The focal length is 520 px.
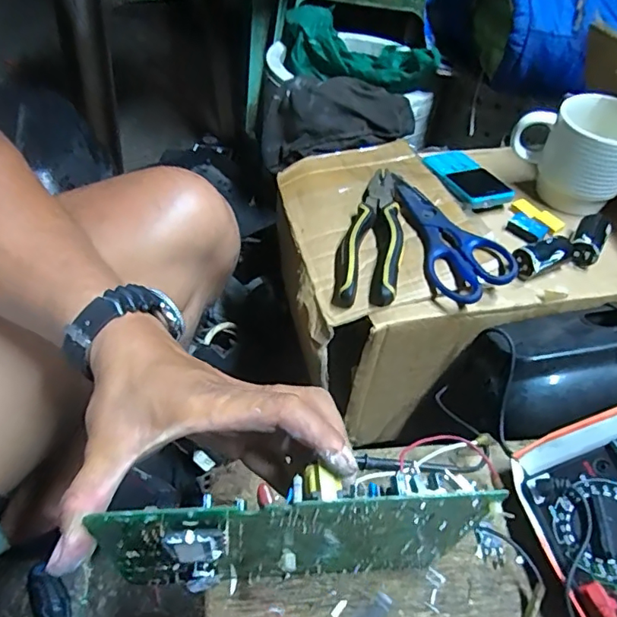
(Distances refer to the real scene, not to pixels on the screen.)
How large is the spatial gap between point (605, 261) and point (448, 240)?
0.163 meters

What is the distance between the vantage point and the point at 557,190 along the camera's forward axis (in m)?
0.562

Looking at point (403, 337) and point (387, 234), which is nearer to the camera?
point (403, 337)

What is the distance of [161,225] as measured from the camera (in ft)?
1.420

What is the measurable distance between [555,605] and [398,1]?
105.4 centimetres

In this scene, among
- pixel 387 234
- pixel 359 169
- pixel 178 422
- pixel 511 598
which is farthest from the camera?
pixel 359 169

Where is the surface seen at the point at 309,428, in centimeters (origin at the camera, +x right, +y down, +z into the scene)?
(0.1, 6.1, 26.4)

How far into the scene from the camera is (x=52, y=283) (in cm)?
34.4

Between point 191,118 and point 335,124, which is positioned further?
point 191,118

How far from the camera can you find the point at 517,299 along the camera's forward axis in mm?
486

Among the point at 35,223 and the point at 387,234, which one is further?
the point at 387,234

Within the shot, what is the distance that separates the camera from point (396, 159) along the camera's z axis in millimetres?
639

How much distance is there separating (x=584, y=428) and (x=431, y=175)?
0.329 metres

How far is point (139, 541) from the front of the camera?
0.885 feet

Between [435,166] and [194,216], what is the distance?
32.3 cm

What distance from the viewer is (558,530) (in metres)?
0.372

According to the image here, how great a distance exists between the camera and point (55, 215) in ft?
1.268

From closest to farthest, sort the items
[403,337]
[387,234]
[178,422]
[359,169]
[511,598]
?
[178,422], [511,598], [403,337], [387,234], [359,169]

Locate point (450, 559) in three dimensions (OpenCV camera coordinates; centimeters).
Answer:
(10.4, 18.4, 38.3)

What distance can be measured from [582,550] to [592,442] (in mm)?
77

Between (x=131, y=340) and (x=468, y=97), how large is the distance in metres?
0.768

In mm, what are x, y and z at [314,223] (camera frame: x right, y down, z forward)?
(6, -94, 574)

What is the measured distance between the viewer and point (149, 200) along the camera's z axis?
0.433 metres
